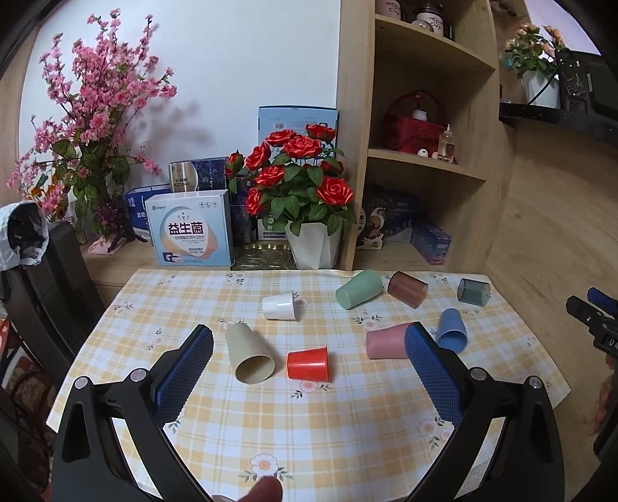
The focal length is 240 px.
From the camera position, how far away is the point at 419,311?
1.795ft

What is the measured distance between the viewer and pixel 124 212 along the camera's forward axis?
2.570 feet

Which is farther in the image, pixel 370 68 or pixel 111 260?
pixel 111 260

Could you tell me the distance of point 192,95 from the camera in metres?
0.687

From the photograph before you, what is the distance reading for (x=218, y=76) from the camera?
66.1 cm

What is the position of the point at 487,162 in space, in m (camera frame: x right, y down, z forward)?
(0.547, -0.285, 0.526)

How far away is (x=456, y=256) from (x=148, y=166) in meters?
1.166

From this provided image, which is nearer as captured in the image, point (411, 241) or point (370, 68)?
point (370, 68)

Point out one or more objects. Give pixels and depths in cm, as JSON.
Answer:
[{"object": "red cup", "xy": [308, 364], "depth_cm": 35.3}, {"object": "checked tablecloth", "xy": [309, 416], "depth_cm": 31.4}]

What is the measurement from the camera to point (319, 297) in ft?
1.912

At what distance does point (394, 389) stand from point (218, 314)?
1.319ft

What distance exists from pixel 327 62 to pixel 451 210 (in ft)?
2.346

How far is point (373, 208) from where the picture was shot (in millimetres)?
796

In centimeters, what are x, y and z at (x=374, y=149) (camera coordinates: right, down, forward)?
(16.2, -25.8, 51.7)

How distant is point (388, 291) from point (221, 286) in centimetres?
44.2

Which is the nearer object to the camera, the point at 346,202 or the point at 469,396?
the point at 469,396

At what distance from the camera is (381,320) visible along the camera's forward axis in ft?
1.705

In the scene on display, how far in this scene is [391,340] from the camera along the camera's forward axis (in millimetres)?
396
